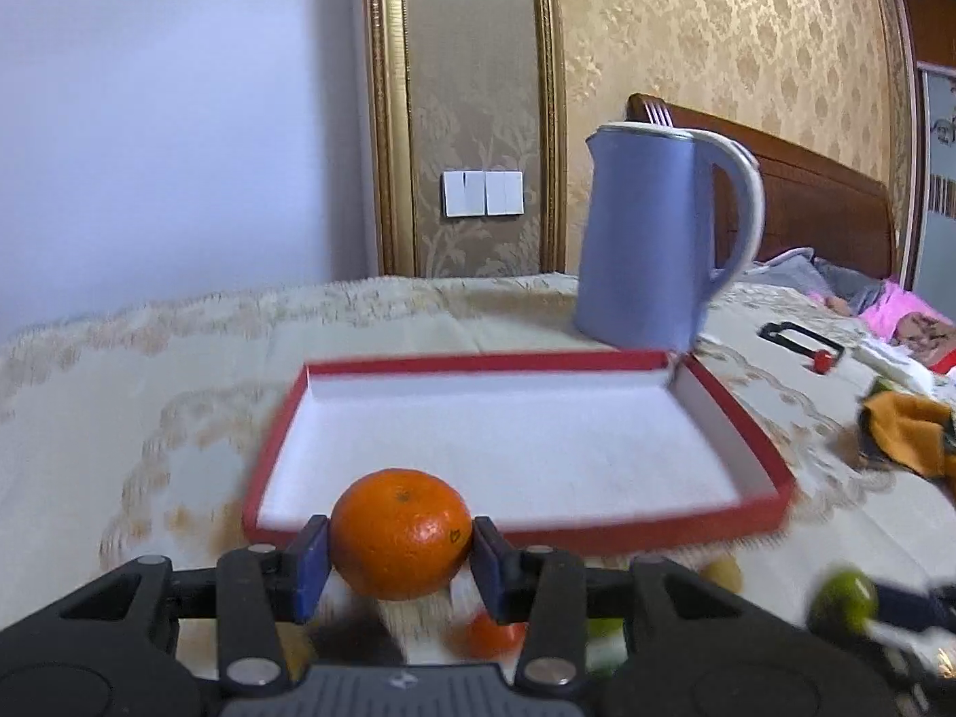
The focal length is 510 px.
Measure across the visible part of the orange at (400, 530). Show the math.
Physical span ≈ 3.7 cm
Opposite edges: (400, 469), (400, 599)
Span in the image = 599 − 469 = 130 px
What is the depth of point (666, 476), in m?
0.301
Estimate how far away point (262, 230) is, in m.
0.926
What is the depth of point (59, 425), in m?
0.392
